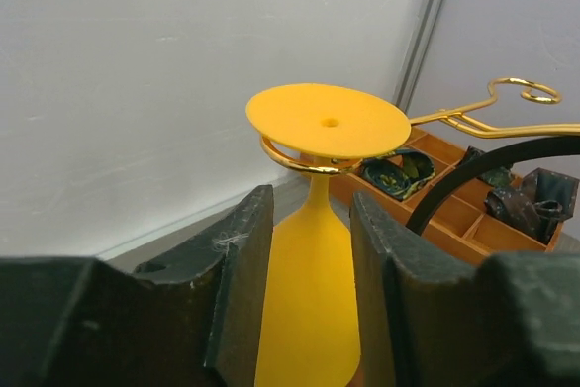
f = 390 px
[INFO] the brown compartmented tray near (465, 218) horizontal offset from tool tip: 0.21 m right
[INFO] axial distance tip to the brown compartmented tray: 0.19 m
